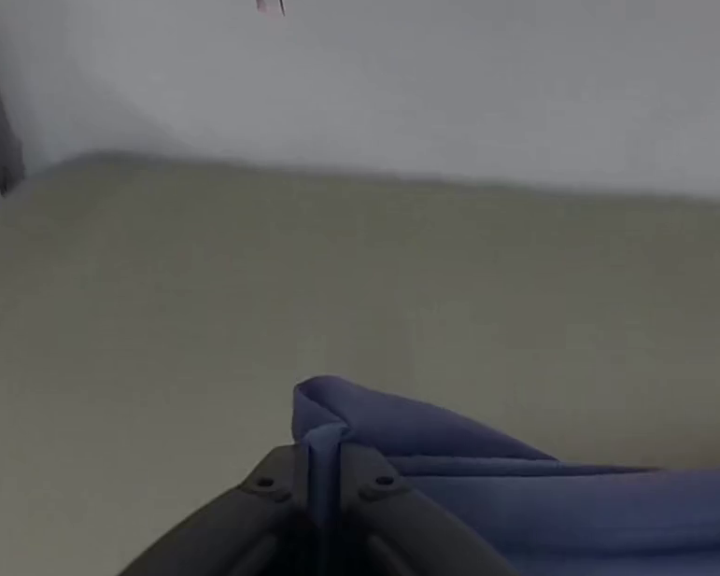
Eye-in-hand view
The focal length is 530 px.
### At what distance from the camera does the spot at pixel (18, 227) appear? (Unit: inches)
26.4 in

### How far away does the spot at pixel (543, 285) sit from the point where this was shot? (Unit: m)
0.577 m

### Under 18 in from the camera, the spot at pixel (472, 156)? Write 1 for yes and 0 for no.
0

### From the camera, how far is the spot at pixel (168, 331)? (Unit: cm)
51.9 cm

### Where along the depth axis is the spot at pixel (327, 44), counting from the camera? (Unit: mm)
747 mm

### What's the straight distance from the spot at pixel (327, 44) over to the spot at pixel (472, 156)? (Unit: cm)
29.2 cm

